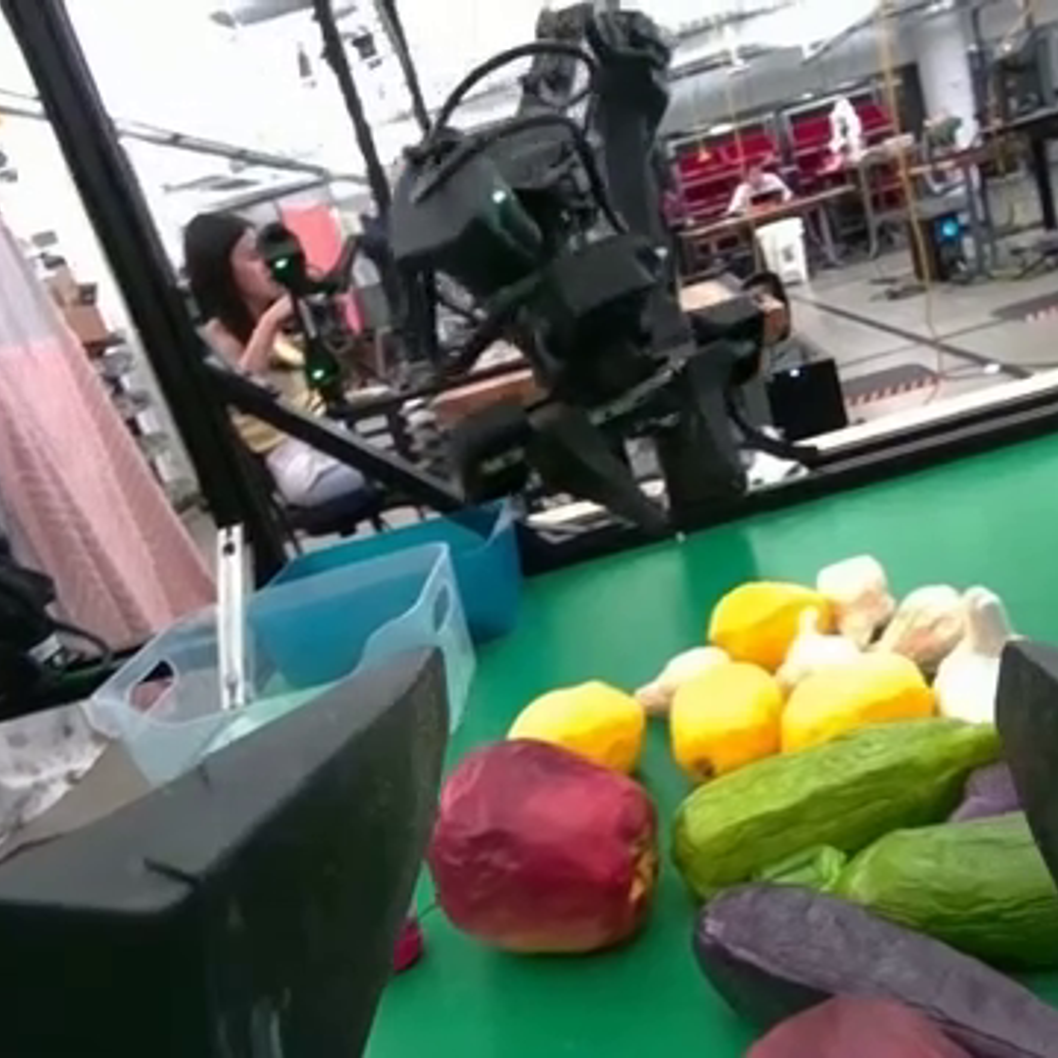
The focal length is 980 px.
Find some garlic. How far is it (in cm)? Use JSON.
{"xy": [853, 583], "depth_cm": 52.0}
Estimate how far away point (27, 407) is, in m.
3.50
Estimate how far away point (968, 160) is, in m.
4.62
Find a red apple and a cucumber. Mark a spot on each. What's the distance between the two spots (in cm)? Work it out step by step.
Red apple: pixel (542, 853), depth: about 34.0 cm
Cucumber: pixel (827, 794), depth: about 34.4 cm
Gap in the image plane: about 10.2 cm
Depth gap = 34.4 - 34.0 = 0.4 cm
Distance = sqrt(gap in the image plane^2 + depth gap^2) = sqrt(10.2^2 + 0.4^2) = 10.2 cm
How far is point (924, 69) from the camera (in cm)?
451.8
